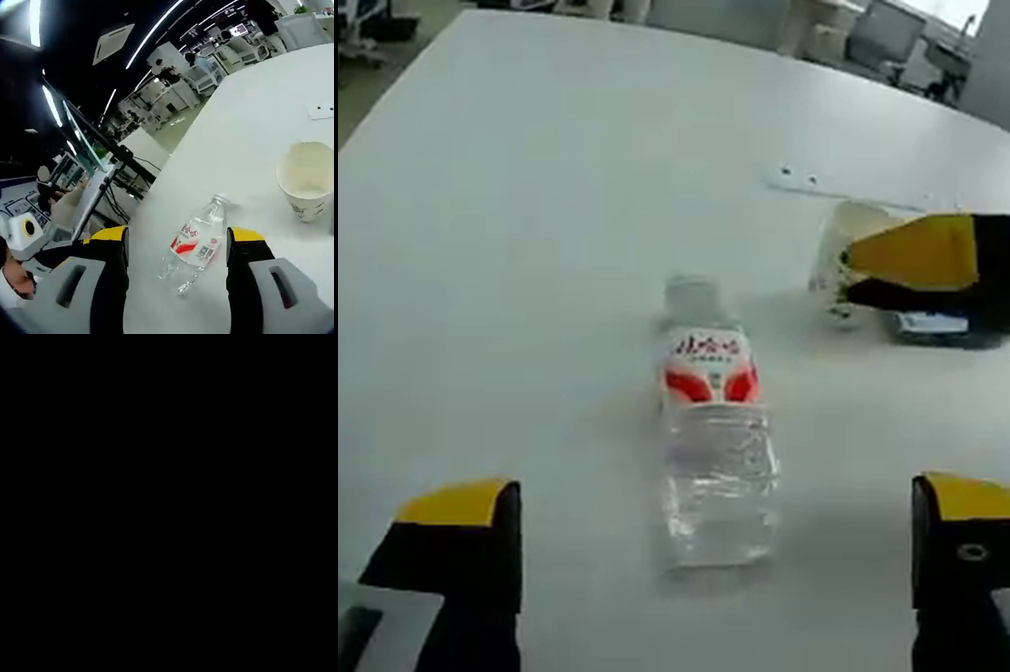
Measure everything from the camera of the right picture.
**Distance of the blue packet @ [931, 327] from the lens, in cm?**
37.2

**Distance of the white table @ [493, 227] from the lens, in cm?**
35.6

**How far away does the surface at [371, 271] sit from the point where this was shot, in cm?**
29.6

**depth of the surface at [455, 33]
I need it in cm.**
65.0

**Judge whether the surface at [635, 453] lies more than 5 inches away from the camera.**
Yep

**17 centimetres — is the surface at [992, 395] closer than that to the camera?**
Nope

